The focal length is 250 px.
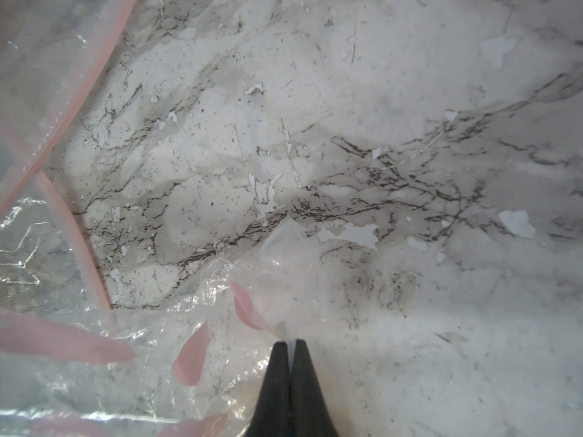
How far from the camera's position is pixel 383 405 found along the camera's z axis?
135mm

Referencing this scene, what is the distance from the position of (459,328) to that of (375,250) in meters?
0.053

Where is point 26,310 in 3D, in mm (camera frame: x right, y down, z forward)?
(-224, 72, 198)

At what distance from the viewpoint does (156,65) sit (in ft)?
0.547

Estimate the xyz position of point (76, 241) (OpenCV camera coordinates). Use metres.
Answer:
(-0.168, 0.017, 0.184)

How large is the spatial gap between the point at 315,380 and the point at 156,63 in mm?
201

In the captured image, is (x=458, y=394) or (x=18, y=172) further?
(x=18, y=172)

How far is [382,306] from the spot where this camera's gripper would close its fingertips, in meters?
0.066

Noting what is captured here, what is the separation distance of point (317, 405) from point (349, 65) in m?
0.147

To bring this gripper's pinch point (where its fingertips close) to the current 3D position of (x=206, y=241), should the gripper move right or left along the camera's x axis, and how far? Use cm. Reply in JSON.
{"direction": "left", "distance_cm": 5.3}

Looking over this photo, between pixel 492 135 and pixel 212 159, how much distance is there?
153mm

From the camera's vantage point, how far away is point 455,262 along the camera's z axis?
0.127m

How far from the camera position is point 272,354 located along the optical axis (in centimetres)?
8.5

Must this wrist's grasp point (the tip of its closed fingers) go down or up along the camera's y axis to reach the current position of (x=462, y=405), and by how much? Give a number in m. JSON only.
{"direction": "down", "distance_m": 0.038}

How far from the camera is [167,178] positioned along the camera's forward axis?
0.166 m

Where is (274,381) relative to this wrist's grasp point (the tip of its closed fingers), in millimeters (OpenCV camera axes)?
(-2, -5, -23)

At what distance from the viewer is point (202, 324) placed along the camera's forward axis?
15.8 centimetres

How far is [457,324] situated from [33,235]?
1.007 feet

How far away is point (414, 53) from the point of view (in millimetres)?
130

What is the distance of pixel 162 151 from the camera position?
0.166 m

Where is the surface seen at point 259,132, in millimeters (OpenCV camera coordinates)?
(-20, -49, 150)

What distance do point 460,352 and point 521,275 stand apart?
45 mm

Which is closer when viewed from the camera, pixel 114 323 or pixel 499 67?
pixel 499 67

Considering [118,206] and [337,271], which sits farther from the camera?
[118,206]

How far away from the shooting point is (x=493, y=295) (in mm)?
123
